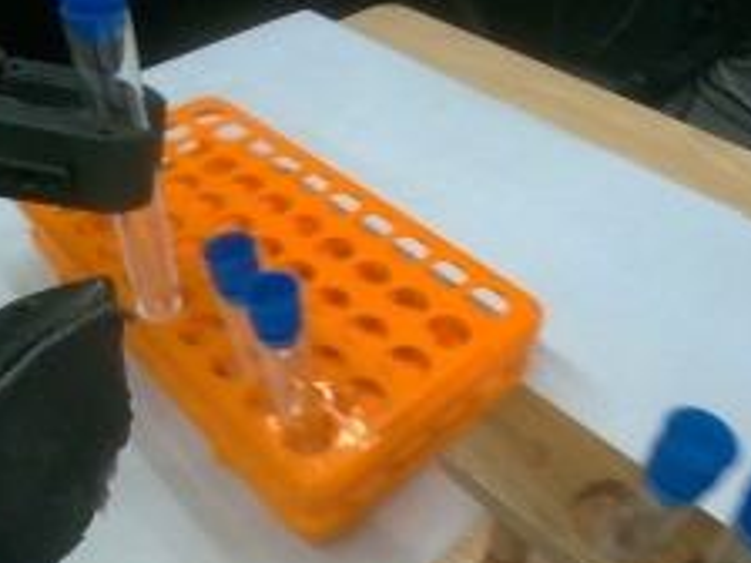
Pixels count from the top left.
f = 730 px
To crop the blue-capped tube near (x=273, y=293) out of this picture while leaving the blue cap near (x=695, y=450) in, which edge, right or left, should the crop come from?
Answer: left
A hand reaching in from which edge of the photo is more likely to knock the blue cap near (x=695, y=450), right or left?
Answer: right
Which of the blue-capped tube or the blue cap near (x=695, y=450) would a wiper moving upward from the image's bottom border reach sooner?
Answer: the blue cap
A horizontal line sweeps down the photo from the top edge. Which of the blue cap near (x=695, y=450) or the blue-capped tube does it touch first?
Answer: the blue-capped tube
